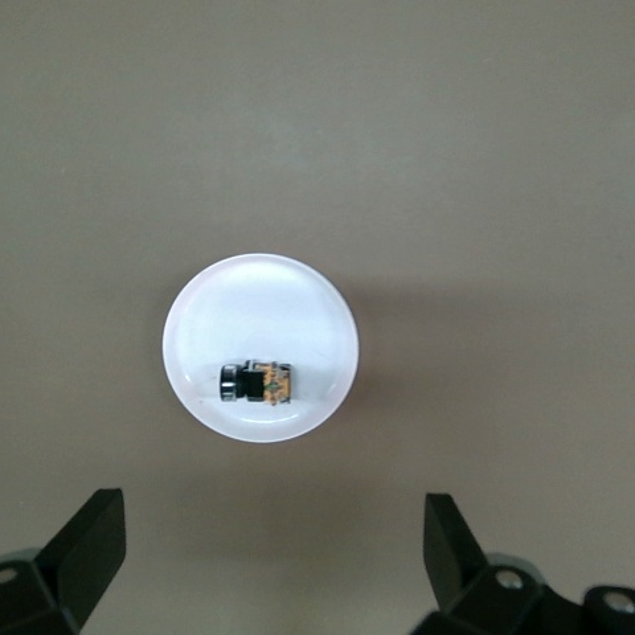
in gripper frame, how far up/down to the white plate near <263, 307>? The up/down offset of the white plate near <263, 307> from the tool axis, in the tool frame, is 3.3 centimeters up.
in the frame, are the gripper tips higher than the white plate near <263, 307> No.
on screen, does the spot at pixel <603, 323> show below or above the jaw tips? In the photo, the spot at pixel <603, 323> is above the jaw tips.
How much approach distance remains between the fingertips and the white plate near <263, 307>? The white plate near <263, 307> lies ahead of the gripper tips, along the gripper axis, by 33.3 centimeters.
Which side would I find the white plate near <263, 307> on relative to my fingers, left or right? The white plate near <263, 307> is positioned to the gripper's left.
